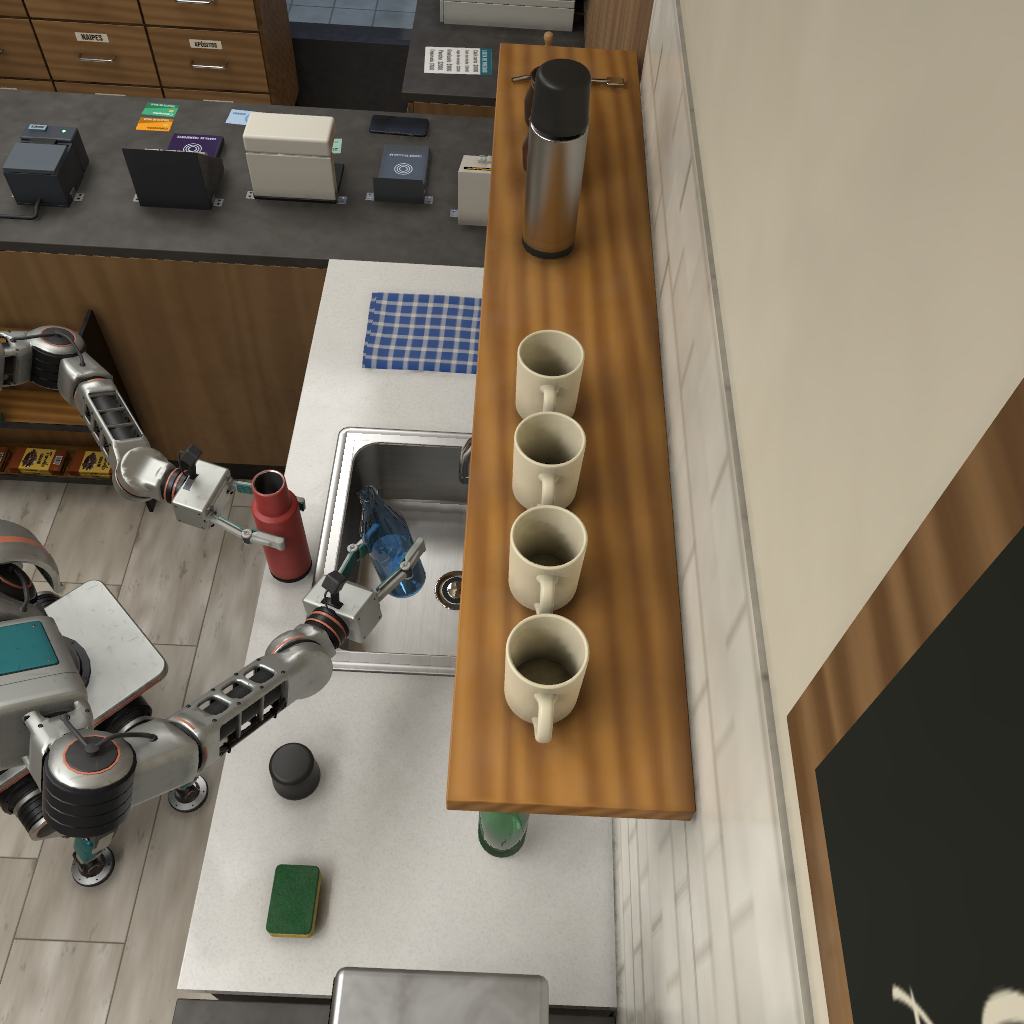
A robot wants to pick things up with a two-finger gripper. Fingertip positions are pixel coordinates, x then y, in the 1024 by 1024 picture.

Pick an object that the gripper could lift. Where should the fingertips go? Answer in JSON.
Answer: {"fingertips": [[498, 653], [579, 698]]}

